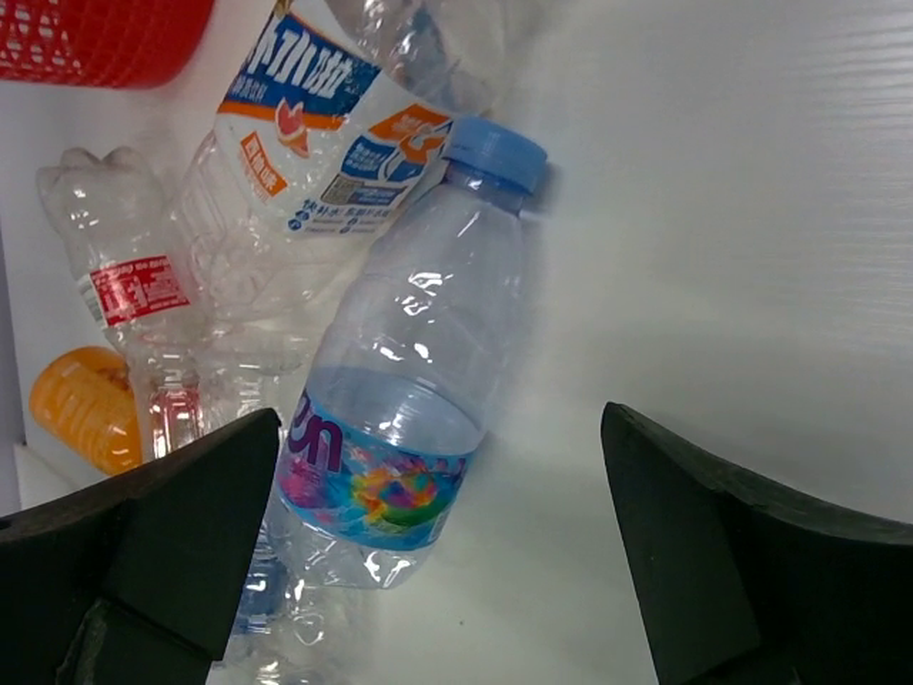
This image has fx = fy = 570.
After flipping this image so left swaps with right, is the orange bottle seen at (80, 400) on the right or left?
Right
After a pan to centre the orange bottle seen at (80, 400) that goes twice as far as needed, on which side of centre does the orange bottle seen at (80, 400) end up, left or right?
Right
